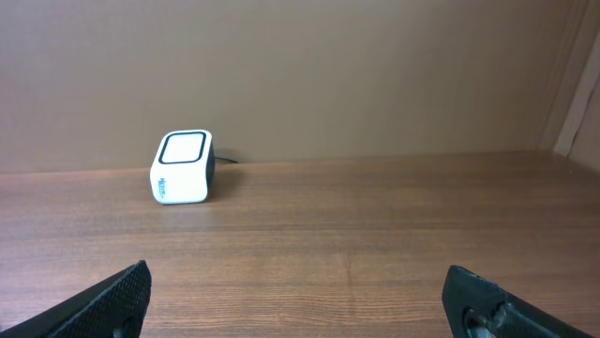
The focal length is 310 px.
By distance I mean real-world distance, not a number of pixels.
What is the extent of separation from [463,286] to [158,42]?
59.7cm

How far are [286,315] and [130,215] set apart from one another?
311mm

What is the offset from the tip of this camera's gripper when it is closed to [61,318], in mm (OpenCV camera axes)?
(-48, -4, -33)

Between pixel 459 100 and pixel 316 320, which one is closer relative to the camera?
pixel 316 320

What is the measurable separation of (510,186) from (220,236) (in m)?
0.472

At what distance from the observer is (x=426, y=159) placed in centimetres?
61.2

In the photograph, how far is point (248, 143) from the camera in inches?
24.46

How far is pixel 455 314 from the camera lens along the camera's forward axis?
3.46 inches

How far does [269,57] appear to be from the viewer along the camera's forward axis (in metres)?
0.551

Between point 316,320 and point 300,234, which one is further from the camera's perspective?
point 300,234

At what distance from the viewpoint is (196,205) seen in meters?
0.491

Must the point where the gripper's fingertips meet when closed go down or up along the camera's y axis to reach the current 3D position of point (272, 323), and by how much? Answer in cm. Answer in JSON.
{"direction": "down", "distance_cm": 11.4}

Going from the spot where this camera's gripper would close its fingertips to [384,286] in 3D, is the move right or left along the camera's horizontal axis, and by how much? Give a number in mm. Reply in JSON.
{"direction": "right", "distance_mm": 94}

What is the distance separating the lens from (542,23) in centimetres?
53.0

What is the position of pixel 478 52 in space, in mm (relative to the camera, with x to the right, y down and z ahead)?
(330, -211, 549)

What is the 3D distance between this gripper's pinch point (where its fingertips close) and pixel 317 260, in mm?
282

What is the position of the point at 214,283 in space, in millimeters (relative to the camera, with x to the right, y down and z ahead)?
(-93, 129, 339)

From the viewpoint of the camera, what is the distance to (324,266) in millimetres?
356

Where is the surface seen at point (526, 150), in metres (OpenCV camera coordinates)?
(0.481, -0.036, 0.633)

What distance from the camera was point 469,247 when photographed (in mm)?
374

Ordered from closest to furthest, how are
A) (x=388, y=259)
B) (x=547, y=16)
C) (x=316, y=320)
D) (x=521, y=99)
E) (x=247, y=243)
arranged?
(x=316, y=320) → (x=388, y=259) → (x=247, y=243) → (x=547, y=16) → (x=521, y=99)

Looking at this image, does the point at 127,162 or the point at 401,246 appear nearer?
the point at 401,246

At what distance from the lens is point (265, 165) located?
61.5 centimetres

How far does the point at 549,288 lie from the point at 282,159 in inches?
18.12

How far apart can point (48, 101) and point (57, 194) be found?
0.186 metres

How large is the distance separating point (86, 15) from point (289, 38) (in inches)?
13.74

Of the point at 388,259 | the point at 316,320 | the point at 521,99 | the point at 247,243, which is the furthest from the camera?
the point at 521,99
